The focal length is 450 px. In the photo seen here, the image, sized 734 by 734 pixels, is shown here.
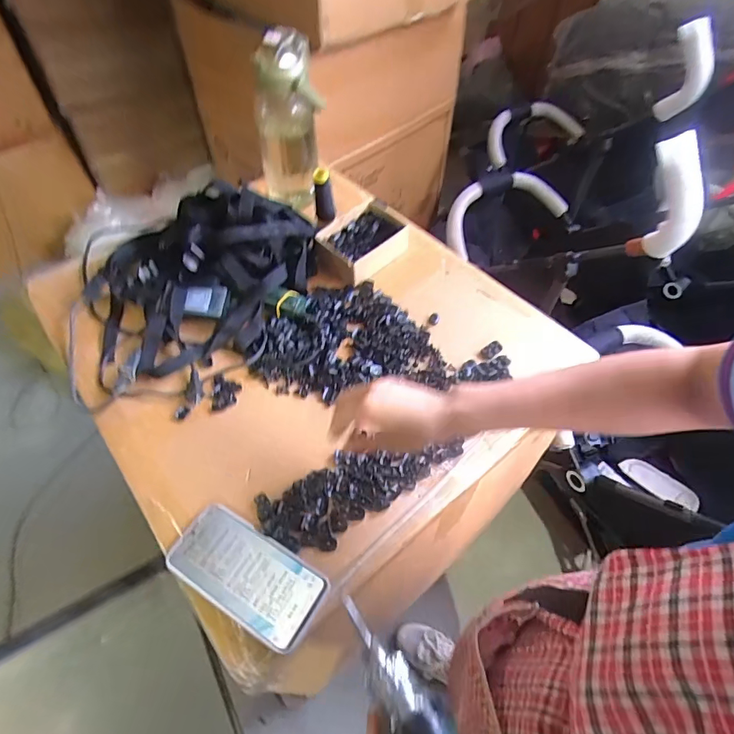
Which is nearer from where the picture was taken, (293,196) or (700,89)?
(293,196)

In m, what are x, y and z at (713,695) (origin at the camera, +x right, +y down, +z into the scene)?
(0.133, 0.126, 0.172)

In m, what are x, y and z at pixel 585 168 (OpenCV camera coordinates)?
(0.631, -0.572, 1.292)

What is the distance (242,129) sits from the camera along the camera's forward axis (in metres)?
1.334

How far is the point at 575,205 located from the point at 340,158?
74.4 centimetres

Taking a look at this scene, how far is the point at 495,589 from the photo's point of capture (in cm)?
114.6

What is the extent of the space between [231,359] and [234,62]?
2.815ft

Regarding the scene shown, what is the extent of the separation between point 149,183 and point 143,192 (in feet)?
0.201

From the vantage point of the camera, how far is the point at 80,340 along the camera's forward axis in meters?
0.644

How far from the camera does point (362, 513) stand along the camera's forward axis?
1.646ft

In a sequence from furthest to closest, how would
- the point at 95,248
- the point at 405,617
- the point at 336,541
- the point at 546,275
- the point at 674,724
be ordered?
the point at 405,617, the point at 546,275, the point at 95,248, the point at 336,541, the point at 674,724

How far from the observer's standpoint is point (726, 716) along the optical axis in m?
0.168

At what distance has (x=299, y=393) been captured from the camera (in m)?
0.610

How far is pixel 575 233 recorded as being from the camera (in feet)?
4.530

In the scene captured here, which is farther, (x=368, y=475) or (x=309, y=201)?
(x=309, y=201)

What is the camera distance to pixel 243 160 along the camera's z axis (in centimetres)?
151.2

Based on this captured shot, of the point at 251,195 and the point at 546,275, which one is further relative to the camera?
the point at 546,275

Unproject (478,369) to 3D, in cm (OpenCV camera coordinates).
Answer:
(15.3, 0.3, 61.7)

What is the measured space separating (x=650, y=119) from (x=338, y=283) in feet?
3.221

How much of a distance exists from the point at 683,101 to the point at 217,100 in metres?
1.224

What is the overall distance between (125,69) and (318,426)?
157.9 cm

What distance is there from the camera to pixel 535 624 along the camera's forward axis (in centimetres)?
39.5

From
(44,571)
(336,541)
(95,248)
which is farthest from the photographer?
(44,571)
